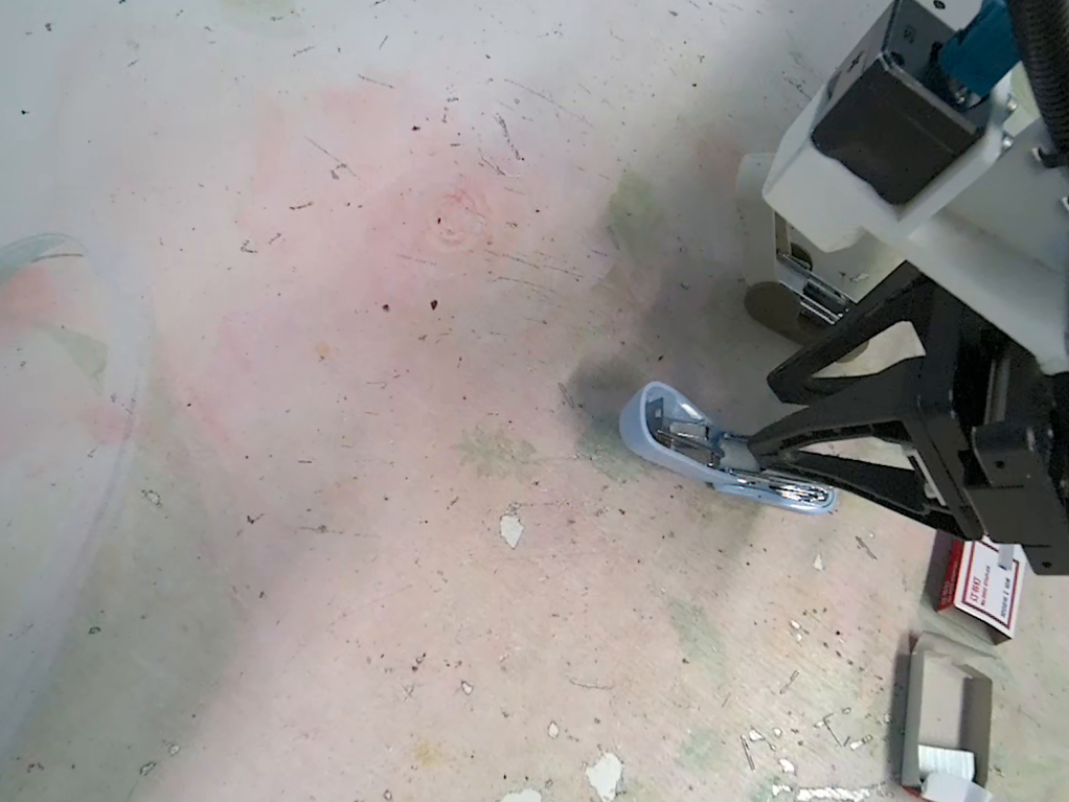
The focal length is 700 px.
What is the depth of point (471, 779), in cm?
25.5
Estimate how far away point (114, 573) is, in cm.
25.4
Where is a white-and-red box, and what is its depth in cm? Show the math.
Location: (986, 571)
Opposite edges: (944, 579), (1022, 594)
Size in the image = √((1022 − 944)² + (594 − 579)²) = 79 px
Physical size ≈ 3.6 cm
Distance = focal length × physical size ÷ size in the image = 700 × 3.6 ÷ 79 = 31.9 cm
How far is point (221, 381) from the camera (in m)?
0.28
